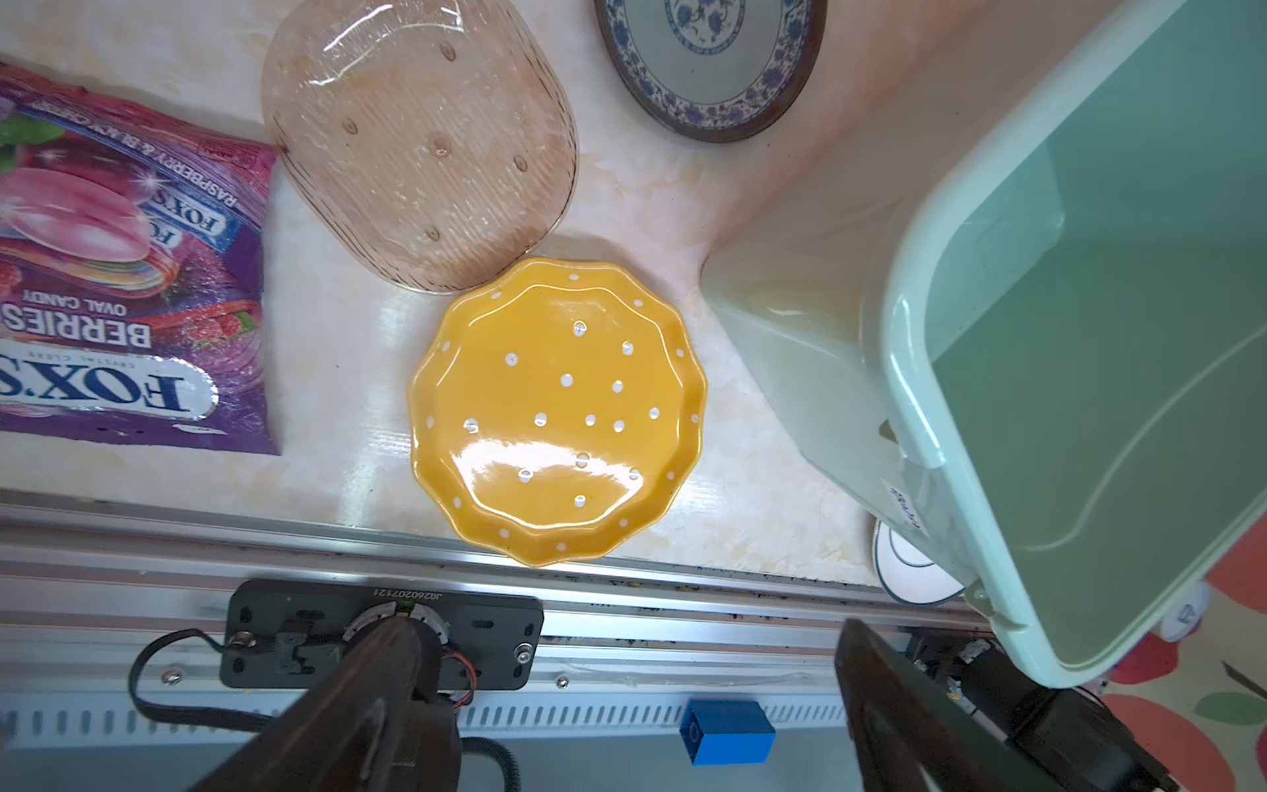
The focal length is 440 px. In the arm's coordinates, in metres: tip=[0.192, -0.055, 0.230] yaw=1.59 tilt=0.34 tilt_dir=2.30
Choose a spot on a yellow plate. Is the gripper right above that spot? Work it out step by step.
Yellow plate: at (561, 386)
Going straight down, the gripper lands at: (534, 387)
Error right in the image ≈ 0.018 m
Error up in the image ≈ 0.000 m
Image right, in the arm's axes = (cos(yaw), sin(yaw)) = (cos(1.59), sin(1.59)) = (-0.019, 1.000)
Image up, in the arm's axes = (-sin(yaw), cos(yaw)) = (-1.000, -0.019)
Move = error right * image right + error up * image up = 0.018 * (-0.019, 1.000) + 0.000 * (-1.000, -0.019) = (0.000, 0.018) m
Goal = tip + move = (0.192, -0.055) + (0.000, 0.018) = (0.192, -0.037) m
Distance to move = sqrt(0.000^2 + 0.018^2) = 0.018 m
Lined up (within 0.02 m)? 0.018 < 0.02, so yes
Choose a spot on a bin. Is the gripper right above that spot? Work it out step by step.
Bin: at (992, 303)
Going straight down, the gripper lands at: (534, 387)
Error right in the image ≈ 0.395 m
Error up in the image ≈ 0.044 m
Image right, in the arm's axes = (cos(yaw), sin(yaw)) = (cos(1.59), sin(1.59)) = (-0.019, 1.000)
Image up, in the arm's axes = (-sin(yaw), cos(yaw)) = (-1.000, -0.019)
Move = error right * image right + error up * image up = 0.395 * (-0.019, 1.000) + 0.044 * (-1.000, -0.019) = (-0.052, 0.394) m
Goal = tip + move = (0.192, -0.055) + (-0.052, 0.394) = (0.140, 0.339) m
Distance to move = sqrt((-0.052)^2 + 0.394^2) = 0.397 m
Lined up (within 0.02 m)? 0.397 >= 0.02, so no
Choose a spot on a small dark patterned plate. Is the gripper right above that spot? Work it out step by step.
Small dark patterned plate: at (714, 61)
Going straight down, the gripper lands at: (534, 387)
Error right in the image ≈ 0.123 m
Error up in the image ≈ 0.192 m
Image right, in the arm's axes = (cos(yaw), sin(yaw)) = (cos(1.59), sin(1.59)) = (-0.019, 1.000)
Image up, in the arm's axes = (-sin(yaw), cos(yaw)) = (-1.000, -0.019)
Move = error right * image right + error up * image up = 0.123 * (-0.019, 1.000) + 0.192 * (-1.000, -0.019) = (-0.194, 0.119) m
Goal = tip + move = (0.192, -0.055) + (-0.194, 0.119) = (-0.002, 0.064) m
Distance to move = sqrt((-0.194)^2 + 0.119^2) = 0.228 m
Lined up (within 0.02 m)? 0.228 >= 0.02, so no
